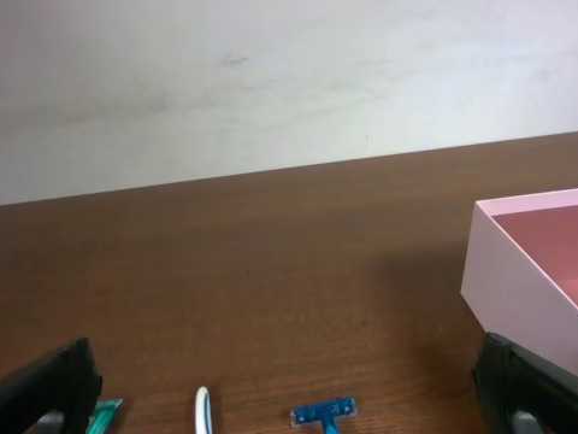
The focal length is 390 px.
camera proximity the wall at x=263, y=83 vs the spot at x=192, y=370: the spot at x=192, y=370
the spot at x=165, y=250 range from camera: 46.1 cm
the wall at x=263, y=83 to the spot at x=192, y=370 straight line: 40.7 cm
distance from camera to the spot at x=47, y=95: 55.4 cm
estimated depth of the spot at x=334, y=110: 58.8 cm
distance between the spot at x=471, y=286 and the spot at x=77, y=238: 46.7 cm
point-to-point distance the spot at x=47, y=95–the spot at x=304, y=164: 38.7 cm
